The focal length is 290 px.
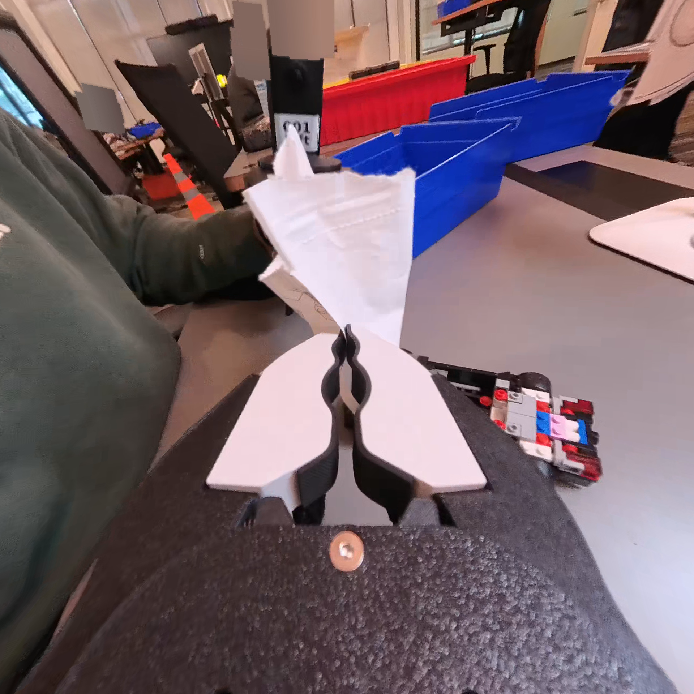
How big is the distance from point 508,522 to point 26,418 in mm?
258

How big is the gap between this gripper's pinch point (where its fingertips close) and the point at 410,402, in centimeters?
6.7

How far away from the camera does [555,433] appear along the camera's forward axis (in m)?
0.173

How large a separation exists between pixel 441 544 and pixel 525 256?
1.261 feet

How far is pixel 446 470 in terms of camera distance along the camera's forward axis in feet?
0.219

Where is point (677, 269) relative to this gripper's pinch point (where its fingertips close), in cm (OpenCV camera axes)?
(31.6, -6.6, 13.4)

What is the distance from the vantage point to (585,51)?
399.5 cm

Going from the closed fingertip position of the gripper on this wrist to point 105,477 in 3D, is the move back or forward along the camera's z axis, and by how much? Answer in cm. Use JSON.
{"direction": "forward", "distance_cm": 6.3}

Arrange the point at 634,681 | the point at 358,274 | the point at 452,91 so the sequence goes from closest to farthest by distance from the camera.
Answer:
1. the point at 634,681
2. the point at 358,274
3. the point at 452,91

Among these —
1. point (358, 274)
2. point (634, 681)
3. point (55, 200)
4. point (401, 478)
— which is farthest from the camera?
point (55, 200)

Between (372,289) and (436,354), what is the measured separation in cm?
15.0

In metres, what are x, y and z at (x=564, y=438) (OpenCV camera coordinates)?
(0.128, 0.054, 0.170)

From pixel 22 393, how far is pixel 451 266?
39.7 cm

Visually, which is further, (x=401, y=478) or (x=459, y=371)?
(x=459, y=371)

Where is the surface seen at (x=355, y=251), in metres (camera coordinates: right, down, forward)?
(0.004, -0.042, 0.127)

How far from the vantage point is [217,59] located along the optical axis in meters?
4.846

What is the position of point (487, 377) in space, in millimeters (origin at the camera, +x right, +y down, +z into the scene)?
(99, 22, 205)

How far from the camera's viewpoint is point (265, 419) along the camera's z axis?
0.080 metres

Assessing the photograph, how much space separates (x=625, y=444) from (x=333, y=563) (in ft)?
0.731

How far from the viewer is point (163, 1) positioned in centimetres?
469.3

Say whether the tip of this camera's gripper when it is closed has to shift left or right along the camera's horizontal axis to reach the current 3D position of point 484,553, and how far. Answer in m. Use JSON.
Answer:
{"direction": "right", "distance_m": 0.024}

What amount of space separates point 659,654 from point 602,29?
6476 mm

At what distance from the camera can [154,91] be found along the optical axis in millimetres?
848

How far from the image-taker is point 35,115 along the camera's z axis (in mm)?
3784

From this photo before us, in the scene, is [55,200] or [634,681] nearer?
[634,681]

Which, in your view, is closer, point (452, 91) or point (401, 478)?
point (401, 478)

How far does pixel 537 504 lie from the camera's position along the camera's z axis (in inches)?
2.37
